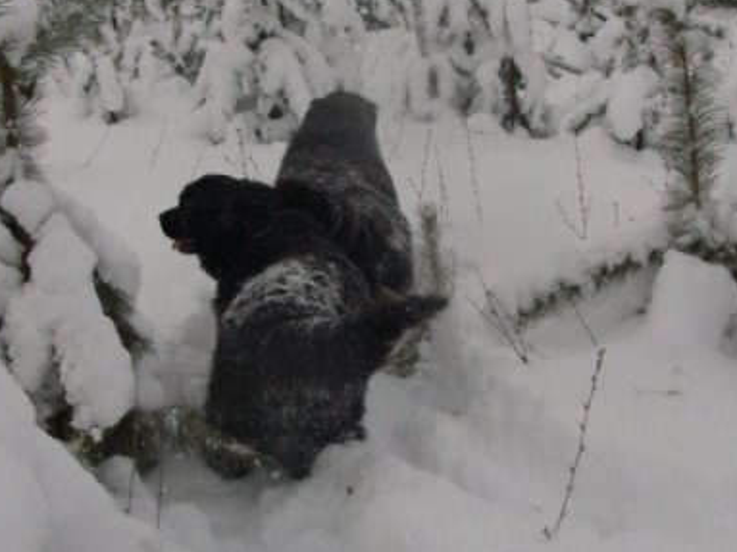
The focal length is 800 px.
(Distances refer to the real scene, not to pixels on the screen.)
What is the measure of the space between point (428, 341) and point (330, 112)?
5.49 ft

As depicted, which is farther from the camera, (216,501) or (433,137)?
(433,137)

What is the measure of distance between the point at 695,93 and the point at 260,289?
5.32ft

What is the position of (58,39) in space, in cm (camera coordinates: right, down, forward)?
(-93, -71, 236)

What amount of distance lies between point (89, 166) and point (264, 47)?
1858 millimetres

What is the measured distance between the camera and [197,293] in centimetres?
389

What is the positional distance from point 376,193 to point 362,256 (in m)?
0.52

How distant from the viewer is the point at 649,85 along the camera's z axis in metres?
5.89

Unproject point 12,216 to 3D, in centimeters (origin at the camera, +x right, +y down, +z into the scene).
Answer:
(-116, -19, 257)

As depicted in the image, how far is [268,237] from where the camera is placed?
3.05 meters

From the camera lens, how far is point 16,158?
2.57 metres

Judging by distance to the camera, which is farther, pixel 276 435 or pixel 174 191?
pixel 174 191

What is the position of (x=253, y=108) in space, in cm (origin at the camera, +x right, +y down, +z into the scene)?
(-109, -157, 744)

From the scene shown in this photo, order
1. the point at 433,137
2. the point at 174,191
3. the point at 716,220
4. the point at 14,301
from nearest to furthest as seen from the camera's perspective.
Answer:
the point at 14,301, the point at 716,220, the point at 174,191, the point at 433,137

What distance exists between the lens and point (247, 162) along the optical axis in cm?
617

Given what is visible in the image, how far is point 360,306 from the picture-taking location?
2956 mm

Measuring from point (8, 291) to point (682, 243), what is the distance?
2.35 m

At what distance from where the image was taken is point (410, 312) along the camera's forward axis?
98.0 inches

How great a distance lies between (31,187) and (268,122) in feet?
15.9

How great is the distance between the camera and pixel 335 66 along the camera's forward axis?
7.43 metres

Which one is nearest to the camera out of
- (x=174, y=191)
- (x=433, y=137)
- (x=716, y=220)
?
(x=716, y=220)

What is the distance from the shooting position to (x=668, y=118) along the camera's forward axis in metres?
2.87

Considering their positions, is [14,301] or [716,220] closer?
[14,301]
